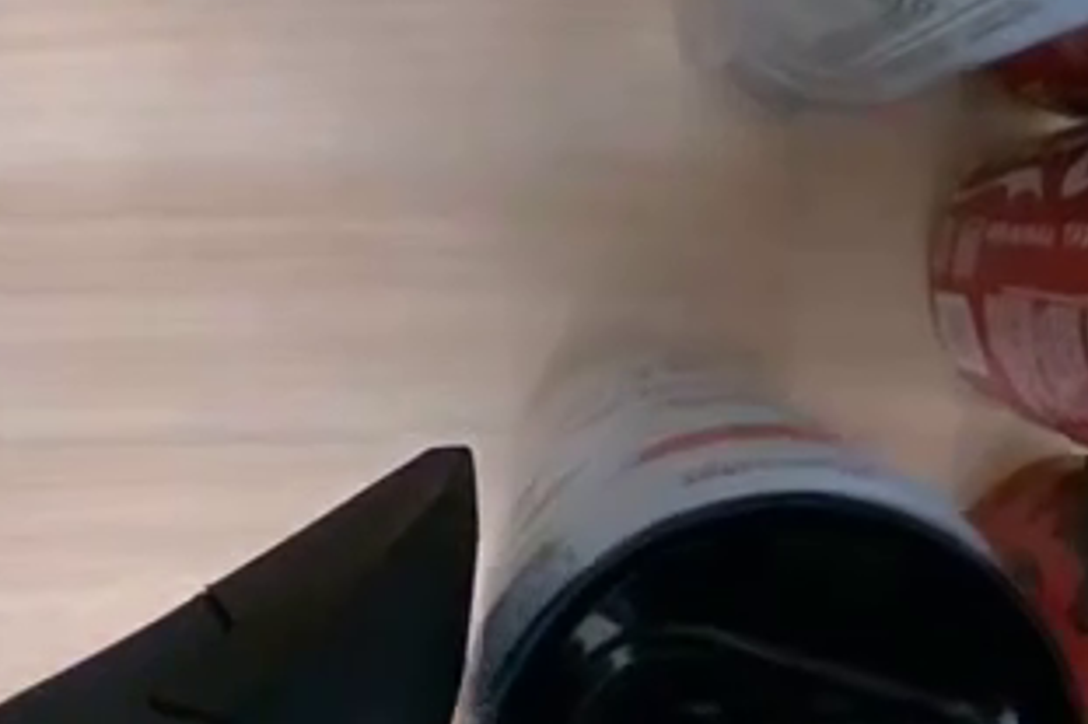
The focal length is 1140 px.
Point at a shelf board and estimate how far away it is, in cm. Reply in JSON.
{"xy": [50, 229], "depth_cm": 23.3}
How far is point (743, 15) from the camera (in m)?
0.186
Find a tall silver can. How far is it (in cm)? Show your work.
Location: (764, 687)
Endpoints: (477, 641), (1044, 641)
Size in the image = 1044 - 477 = 567 px
True size ≈ 4.6 cm
Distance from the camera = focal length * true size / size in the image = 1140 * 4.6 / 567 = 9.2 cm
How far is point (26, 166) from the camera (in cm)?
23.2
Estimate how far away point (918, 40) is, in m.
0.141
